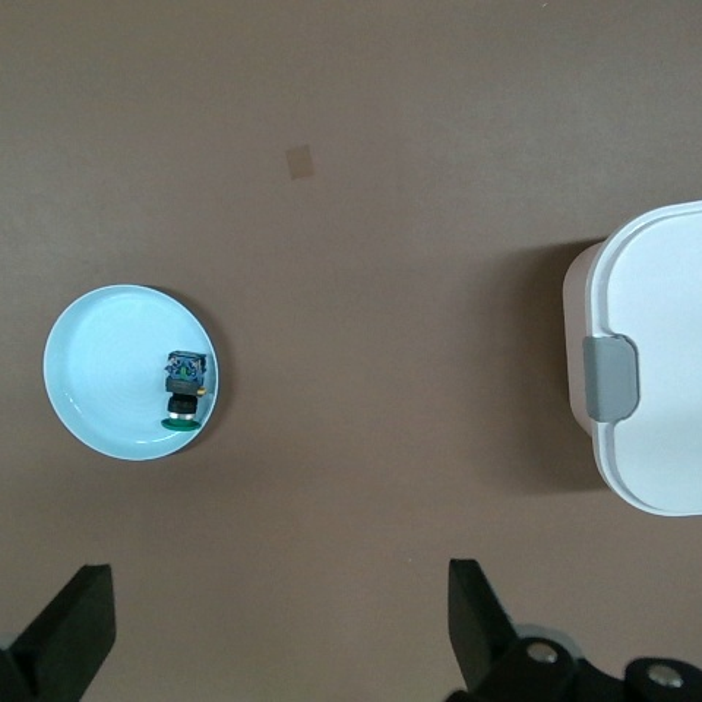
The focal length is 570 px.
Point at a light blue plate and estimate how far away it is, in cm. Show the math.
Location: (98, 366)
Edges: (43, 372), (218, 372)
Apparent size = 218 - 43 = 175 px
Actual size ≈ 18.5 cm
Distance from the camera = focal length × actual size / apparent size = 570 × 18.5 / 175 = 60.3 cm
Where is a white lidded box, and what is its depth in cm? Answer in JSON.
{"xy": [696, 322], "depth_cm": 40.6}
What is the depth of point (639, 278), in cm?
40.4
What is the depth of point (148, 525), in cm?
63.0
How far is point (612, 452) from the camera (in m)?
0.43
